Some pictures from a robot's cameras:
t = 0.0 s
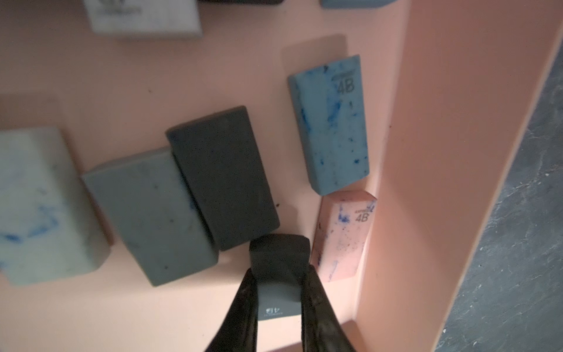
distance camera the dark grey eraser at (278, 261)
75 millimeters.

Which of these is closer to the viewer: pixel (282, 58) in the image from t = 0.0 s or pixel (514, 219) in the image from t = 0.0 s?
It's pixel (282, 58) in the image from t = 0.0 s.

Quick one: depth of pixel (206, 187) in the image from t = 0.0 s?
It's about 61 millimeters away.

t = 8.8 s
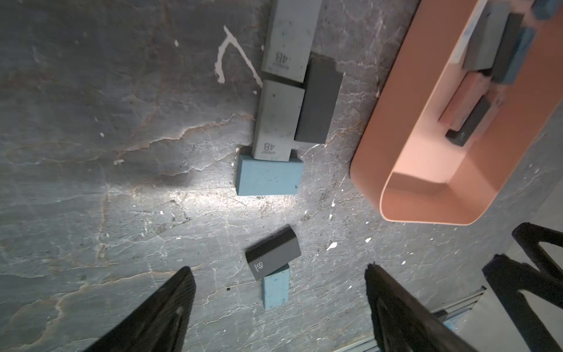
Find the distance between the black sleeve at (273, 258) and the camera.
I'd estimate 163 millimeters.

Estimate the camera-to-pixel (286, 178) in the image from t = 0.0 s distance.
Somewhere near 80 millimeters.

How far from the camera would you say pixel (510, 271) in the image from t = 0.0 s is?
About 173 millimeters from the camera.

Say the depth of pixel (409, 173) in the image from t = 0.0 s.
I'd estimate 78 millimeters.

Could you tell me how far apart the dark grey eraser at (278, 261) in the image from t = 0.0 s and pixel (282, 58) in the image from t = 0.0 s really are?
~68 millimeters

